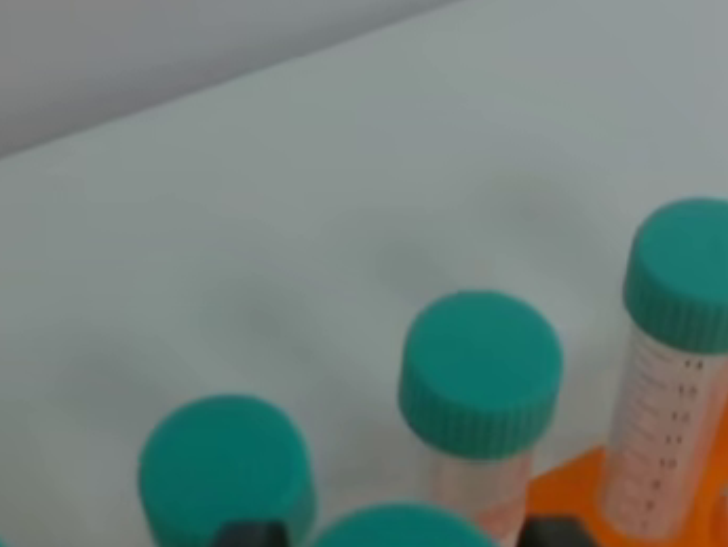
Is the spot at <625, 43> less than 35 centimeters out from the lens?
no
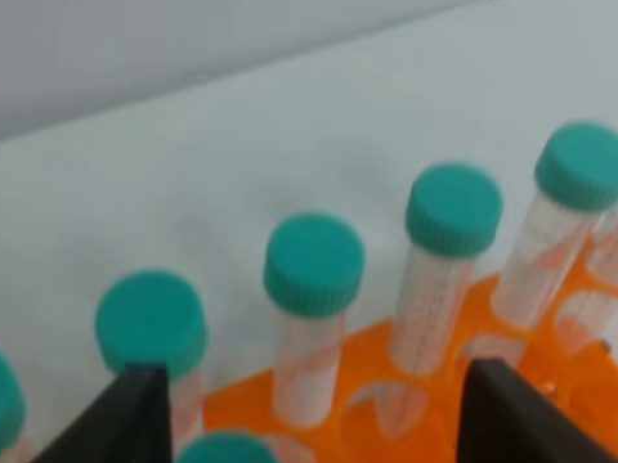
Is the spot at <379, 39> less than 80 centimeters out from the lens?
yes
